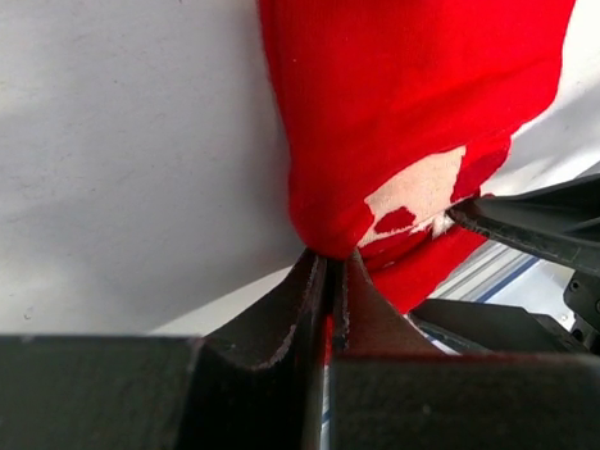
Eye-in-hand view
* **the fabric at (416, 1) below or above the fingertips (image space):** above
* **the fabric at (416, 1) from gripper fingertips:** 7.7 centimeters
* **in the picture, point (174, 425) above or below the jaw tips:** below
